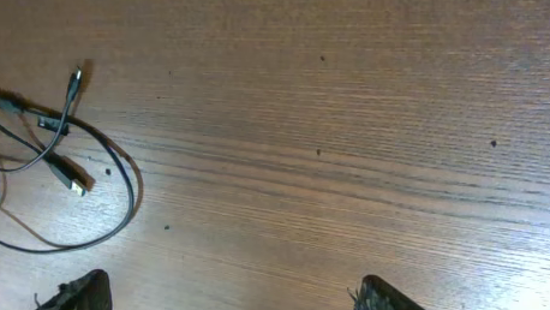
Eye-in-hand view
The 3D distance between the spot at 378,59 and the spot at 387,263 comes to 133 mm.
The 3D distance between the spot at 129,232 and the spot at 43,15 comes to 190 mm.
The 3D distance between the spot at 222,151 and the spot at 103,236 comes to 158 mm.
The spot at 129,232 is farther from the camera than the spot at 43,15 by 50 mm.
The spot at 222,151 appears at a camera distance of 275 mm.
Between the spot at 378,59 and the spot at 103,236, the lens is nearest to the spot at 378,59.
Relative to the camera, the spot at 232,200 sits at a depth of 287 mm.
